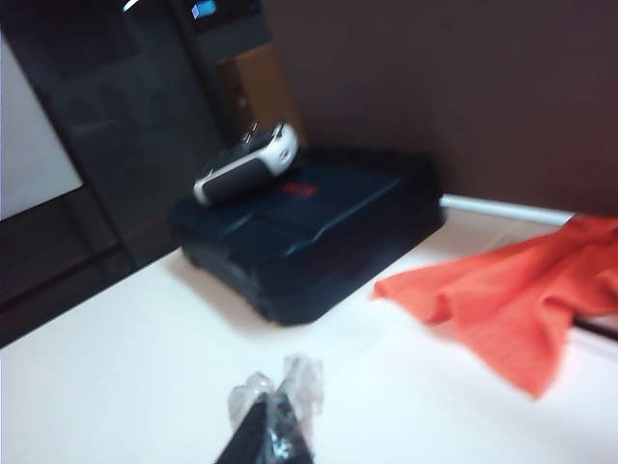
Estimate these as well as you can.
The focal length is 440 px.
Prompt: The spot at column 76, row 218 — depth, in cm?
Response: about 251.2 centimeters

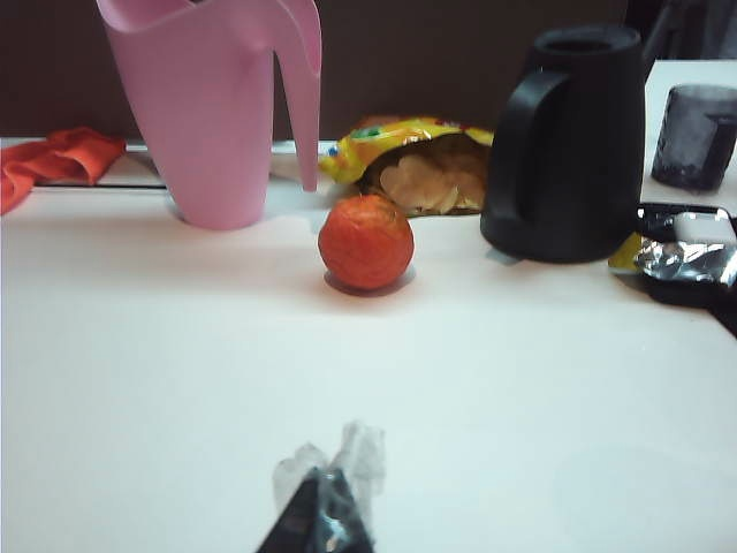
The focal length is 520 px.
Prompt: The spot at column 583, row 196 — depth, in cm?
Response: about 41.4 centimeters

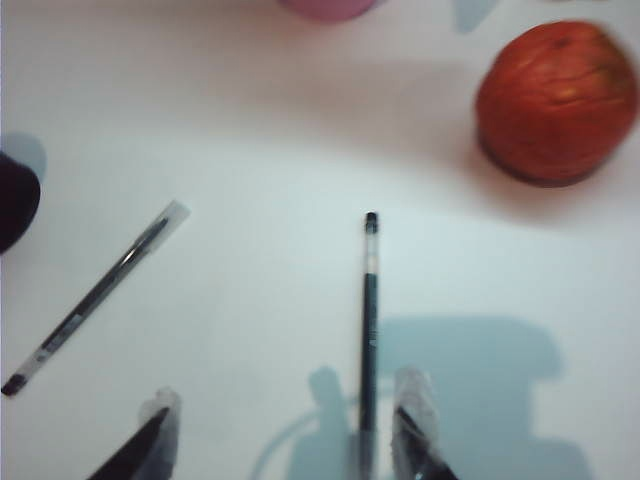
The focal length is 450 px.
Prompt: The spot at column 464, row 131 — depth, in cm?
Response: about 27.4 centimeters

